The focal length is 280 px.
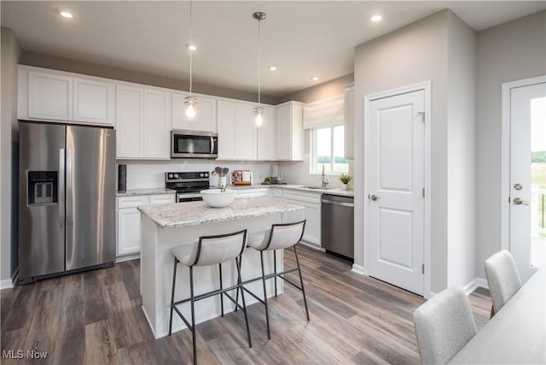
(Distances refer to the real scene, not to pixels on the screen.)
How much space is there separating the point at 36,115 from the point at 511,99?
5199 millimetres

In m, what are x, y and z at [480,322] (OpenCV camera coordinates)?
(1.71, 1.15, 2.30)

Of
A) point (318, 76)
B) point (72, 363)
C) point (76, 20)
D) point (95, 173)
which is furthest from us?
point (318, 76)

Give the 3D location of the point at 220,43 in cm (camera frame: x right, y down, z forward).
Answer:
(-61, -162, 327)

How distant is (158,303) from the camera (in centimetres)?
212

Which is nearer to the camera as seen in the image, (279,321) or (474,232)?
(279,321)

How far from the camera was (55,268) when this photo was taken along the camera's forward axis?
3150mm

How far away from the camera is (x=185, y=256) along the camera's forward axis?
2004mm

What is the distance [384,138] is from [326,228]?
1586 mm

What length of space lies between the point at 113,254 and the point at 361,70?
148 inches

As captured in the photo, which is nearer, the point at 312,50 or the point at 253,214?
the point at 253,214

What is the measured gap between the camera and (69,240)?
324 centimetres

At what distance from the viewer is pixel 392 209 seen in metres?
3.01

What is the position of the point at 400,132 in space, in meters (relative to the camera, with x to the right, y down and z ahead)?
(1.33, -0.52, 2.91)

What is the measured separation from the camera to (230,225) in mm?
2424

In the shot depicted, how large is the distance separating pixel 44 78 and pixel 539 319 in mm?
4715

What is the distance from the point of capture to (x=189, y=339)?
2104 millimetres

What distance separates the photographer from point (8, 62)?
9.55 feet

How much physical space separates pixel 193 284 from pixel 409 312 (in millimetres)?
1875

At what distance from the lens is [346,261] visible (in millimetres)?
3766

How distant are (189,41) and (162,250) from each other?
2.39 metres

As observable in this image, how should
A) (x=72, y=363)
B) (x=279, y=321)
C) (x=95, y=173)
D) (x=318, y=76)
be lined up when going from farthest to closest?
(x=318, y=76) → (x=95, y=173) → (x=279, y=321) → (x=72, y=363)

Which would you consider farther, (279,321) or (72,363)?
(279,321)
